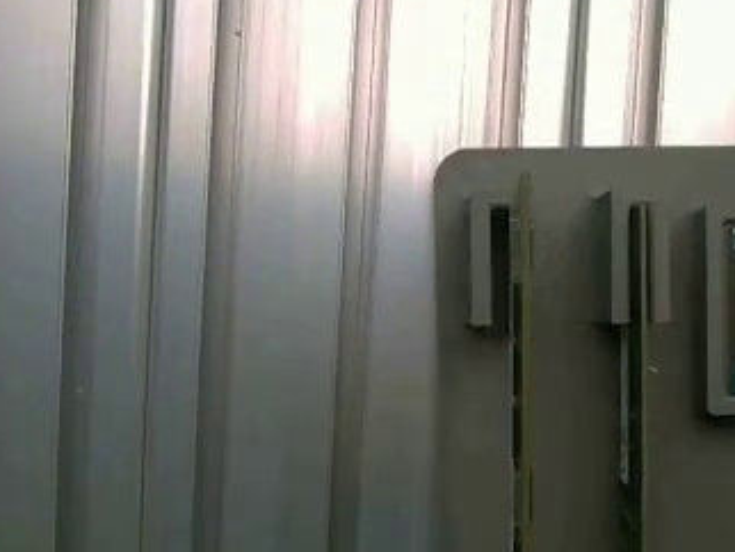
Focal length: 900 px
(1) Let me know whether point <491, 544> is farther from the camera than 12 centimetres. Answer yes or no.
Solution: Yes
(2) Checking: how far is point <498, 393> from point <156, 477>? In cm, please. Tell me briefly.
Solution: Straight-line distance, point <498, 393> to point <156, 477>: 10.2 centimetres.
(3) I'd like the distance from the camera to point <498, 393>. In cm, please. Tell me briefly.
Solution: Measured from the camera, point <498, 393> is 25.0 centimetres away.
